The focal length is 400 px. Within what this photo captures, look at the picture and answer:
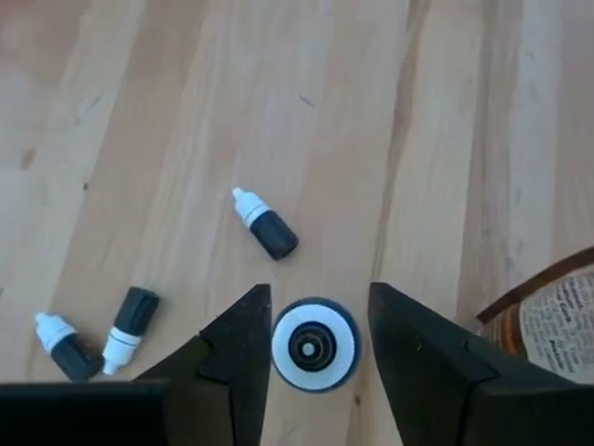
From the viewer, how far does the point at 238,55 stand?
27.2cm

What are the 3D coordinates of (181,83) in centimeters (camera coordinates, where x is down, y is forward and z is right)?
(-9.5, 27.0, -7.9)

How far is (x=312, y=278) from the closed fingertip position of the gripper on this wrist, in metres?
0.12

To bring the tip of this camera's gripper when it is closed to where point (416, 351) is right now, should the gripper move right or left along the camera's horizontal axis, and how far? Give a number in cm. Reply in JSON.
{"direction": "right", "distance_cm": 1.7}

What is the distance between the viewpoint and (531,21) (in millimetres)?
261

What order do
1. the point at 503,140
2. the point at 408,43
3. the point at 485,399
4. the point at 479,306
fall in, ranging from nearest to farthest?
the point at 485,399
the point at 479,306
the point at 503,140
the point at 408,43

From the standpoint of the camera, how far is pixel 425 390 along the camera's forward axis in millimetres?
74

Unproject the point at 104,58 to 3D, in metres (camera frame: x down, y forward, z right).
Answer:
(-0.117, 0.280, -0.138)

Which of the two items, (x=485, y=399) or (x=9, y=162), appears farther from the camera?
(x=9, y=162)

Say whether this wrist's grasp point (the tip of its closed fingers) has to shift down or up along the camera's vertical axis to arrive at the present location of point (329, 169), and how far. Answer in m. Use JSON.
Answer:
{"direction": "up", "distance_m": 0.053}

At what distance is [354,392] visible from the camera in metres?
0.21

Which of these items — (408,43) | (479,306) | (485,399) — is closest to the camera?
(485,399)

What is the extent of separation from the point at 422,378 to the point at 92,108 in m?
0.28

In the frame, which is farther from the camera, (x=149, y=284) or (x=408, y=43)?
(x=408, y=43)

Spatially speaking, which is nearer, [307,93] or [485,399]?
[485,399]

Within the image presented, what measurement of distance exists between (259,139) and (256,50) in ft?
0.22

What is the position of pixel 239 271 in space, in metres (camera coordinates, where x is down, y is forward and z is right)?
(0.029, 0.234, -0.034)

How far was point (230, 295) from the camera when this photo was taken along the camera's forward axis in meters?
0.23

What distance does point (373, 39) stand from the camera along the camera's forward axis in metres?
0.27

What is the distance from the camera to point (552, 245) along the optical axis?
224mm

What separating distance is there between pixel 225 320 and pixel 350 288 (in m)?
0.15

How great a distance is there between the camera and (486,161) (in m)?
0.24

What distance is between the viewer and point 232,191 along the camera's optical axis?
247mm

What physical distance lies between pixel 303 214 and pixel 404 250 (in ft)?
0.20

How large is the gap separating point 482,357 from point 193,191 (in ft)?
0.69

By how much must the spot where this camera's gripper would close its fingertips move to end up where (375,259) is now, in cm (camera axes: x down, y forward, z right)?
(0.1, 12.0, 3.9)

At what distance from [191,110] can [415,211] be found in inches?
6.17
